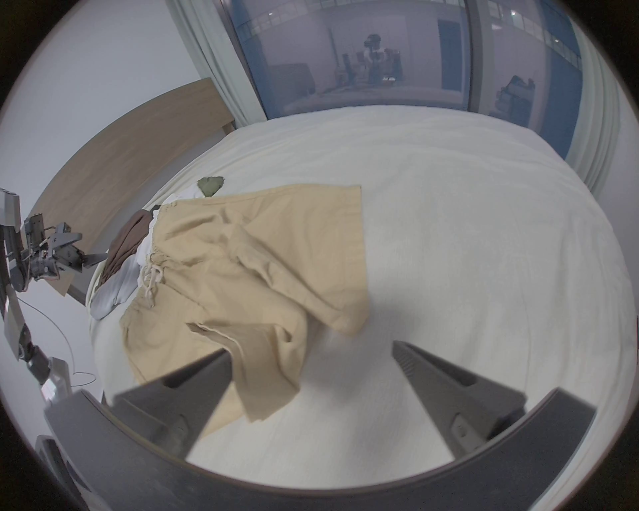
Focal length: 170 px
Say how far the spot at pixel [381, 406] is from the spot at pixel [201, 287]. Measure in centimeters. 23.7 cm
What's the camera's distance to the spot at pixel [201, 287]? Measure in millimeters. 197 mm
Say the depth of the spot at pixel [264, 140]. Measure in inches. 23.2 in
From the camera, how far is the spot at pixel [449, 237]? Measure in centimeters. 17.9 cm
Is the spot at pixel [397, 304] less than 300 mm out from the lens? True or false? true
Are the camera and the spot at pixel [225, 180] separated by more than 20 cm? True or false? true
